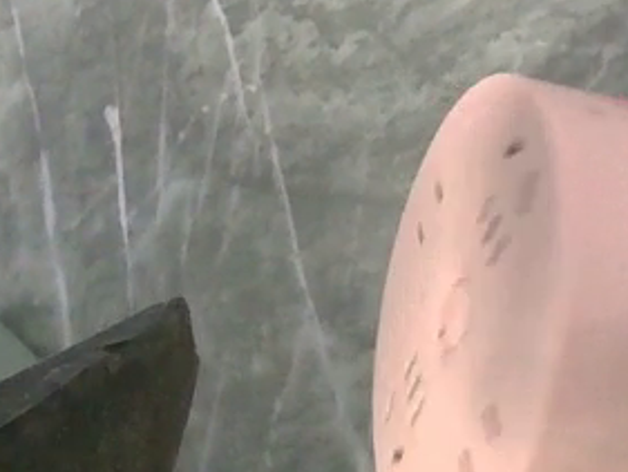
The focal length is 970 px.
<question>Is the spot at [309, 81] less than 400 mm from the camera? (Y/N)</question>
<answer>Y</answer>
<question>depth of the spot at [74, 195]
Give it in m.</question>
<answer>0.365 m</answer>
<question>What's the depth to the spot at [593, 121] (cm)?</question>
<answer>17.9 cm</answer>
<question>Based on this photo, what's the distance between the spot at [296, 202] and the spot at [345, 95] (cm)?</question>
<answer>3.6 cm</answer>
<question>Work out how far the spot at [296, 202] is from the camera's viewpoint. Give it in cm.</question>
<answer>29.7 cm</answer>
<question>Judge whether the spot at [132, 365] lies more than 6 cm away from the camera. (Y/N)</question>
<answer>Y</answer>
